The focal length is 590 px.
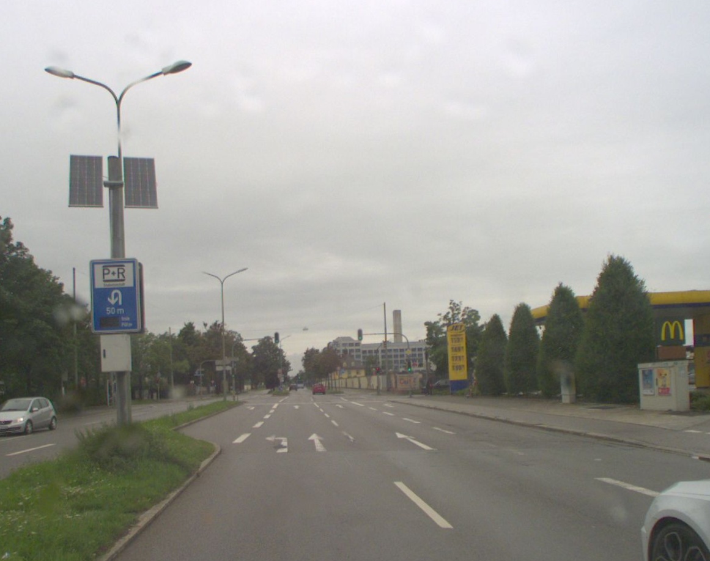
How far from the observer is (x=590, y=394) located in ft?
88.1

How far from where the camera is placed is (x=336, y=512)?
6.73 metres

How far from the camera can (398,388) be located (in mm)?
71449

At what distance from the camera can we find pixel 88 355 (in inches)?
2077

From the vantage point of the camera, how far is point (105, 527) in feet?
16.8

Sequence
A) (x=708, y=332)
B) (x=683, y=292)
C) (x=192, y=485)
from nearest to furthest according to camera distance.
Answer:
1. (x=192, y=485)
2. (x=683, y=292)
3. (x=708, y=332)

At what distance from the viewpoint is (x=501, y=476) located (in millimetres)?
9538

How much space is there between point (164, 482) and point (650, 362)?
23006 millimetres

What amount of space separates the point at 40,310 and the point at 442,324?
33.9m

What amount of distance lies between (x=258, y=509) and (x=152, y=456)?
3.08 m

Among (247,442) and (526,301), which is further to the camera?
(526,301)

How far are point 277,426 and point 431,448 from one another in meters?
8.87

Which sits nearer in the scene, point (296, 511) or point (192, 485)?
point (296, 511)

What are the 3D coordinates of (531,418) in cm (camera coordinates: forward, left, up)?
(2223, -633, -503)

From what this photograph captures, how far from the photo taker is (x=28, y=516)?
17.0 feet

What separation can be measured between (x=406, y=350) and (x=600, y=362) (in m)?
27.2

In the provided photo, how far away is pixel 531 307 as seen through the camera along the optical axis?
1475 inches

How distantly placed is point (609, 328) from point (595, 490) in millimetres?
19193

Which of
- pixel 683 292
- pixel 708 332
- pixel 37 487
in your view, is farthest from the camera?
pixel 708 332

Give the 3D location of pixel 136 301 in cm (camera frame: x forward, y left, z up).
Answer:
(1180, 450, -40)

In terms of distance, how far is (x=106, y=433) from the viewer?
8.98m

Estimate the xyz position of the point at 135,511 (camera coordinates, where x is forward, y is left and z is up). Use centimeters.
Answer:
(636, 258, -264)

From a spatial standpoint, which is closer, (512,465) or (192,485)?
(192,485)
